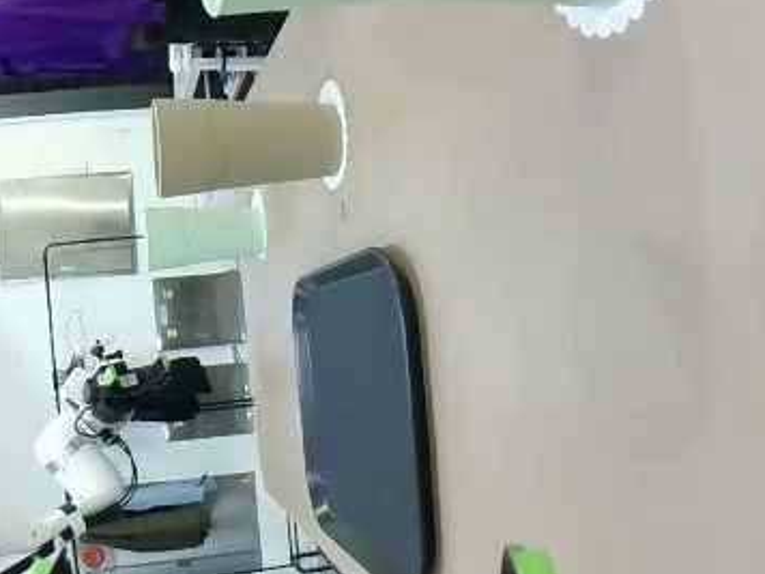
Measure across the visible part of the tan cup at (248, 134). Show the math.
Real size ≈ 7.1 cm
Edge pixels: (248, 104), (248, 185)
Size in the image = 185 - 104 = 81 px
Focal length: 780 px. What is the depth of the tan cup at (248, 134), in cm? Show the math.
Distance = focal length · real size / size in the image = 780 · 7.1 / 81 = 68.4 cm
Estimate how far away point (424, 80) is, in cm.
47.1
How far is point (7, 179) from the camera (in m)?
4.39
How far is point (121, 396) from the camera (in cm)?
130.3
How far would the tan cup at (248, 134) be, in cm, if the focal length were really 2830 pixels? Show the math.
Distance = focal length · real size / size in the image = 2830 · 7.1 / 81 = 248.1 cm
